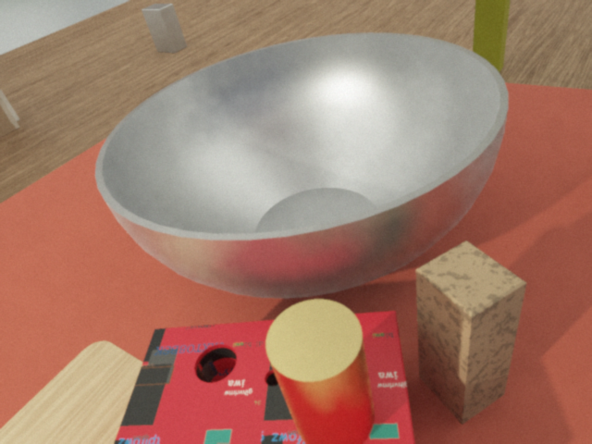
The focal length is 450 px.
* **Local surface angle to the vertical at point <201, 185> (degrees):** 43
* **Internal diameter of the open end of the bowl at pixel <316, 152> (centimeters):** 20
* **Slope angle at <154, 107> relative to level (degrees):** 88
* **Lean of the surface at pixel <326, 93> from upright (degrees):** 29
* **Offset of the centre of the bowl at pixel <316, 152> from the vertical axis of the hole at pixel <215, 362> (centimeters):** 13
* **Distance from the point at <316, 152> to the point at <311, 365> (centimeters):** 23
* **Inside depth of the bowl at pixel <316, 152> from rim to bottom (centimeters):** 8
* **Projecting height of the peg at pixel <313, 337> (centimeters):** 4
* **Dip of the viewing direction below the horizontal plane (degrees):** 39
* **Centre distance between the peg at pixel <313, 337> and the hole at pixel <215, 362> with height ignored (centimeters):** 5
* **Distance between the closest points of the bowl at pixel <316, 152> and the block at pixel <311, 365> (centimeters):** 1
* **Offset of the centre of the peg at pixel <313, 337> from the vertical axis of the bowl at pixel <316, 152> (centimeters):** 15
